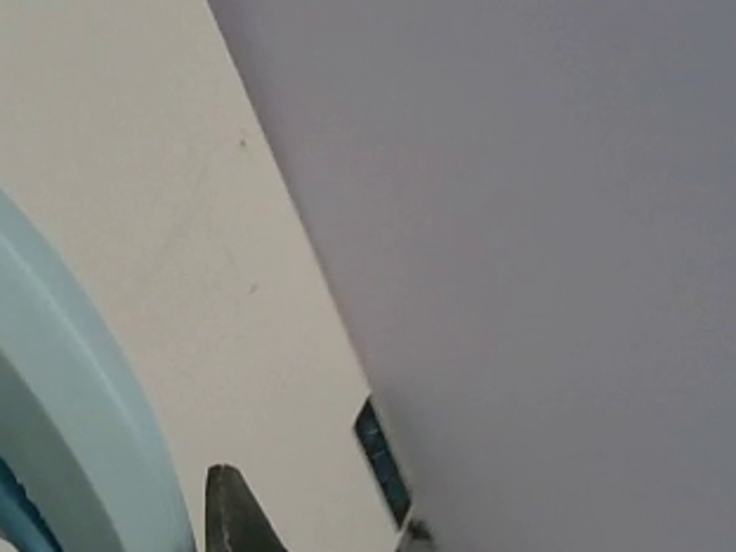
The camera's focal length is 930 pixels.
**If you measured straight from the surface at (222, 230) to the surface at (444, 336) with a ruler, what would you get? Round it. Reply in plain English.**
Just about 17 centimeters.

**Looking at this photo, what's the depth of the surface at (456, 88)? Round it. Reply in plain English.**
Estimated at 50 centimeters.

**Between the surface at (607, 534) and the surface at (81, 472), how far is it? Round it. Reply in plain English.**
It comes to 63 centimeters.

